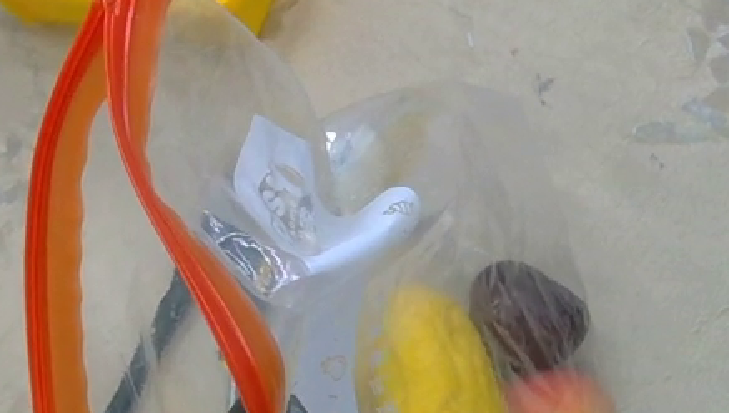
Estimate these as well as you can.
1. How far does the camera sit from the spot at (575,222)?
Its depth is about 37.8cm.
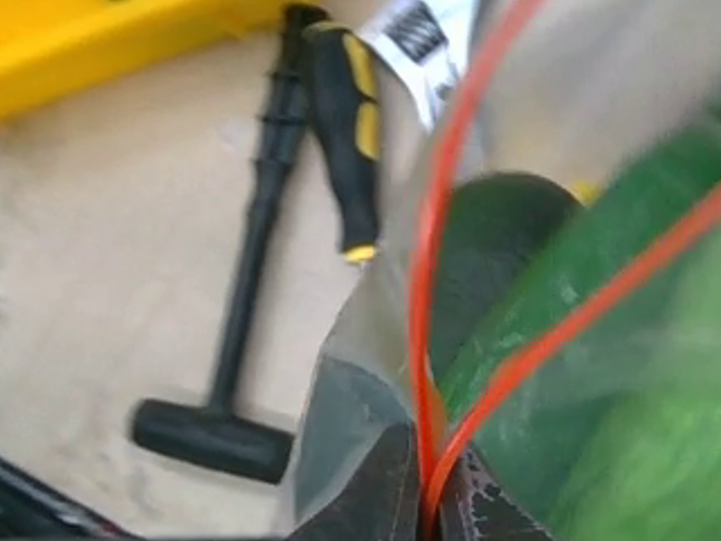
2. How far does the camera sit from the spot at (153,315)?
Its depth is about 45.3cm.
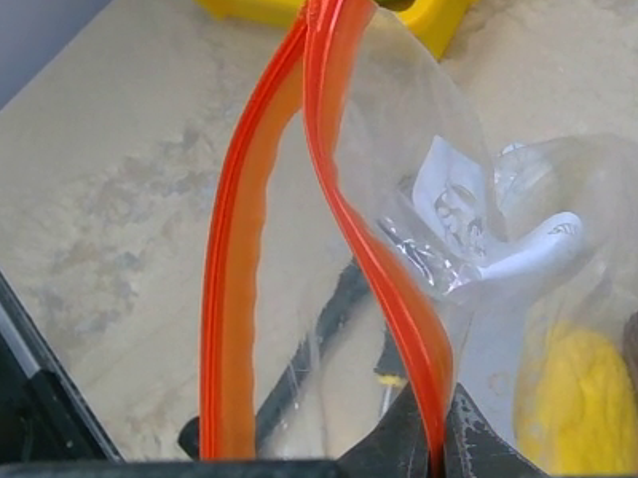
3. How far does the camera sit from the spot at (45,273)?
Its depth is about 53.4cm.
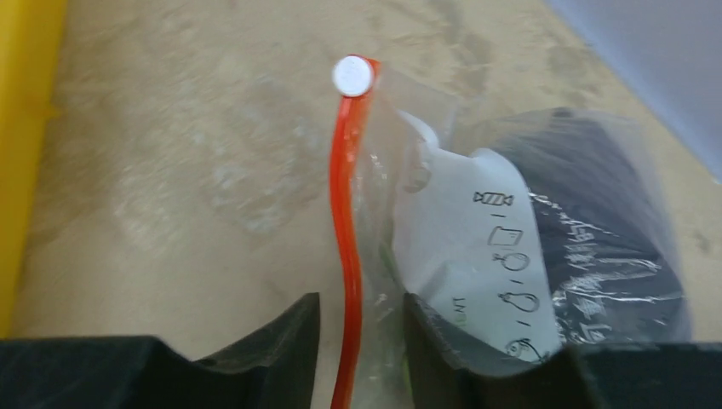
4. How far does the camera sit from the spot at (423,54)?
Its depth is about 26.1cm.
